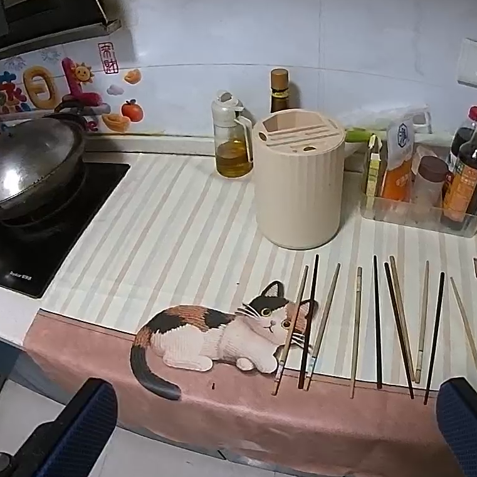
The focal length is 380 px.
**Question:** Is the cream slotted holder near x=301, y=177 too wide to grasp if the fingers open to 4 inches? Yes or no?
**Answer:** Yes.

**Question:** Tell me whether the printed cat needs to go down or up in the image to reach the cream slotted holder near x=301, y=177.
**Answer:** Up.

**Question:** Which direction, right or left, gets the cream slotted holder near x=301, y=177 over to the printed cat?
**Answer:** Left.

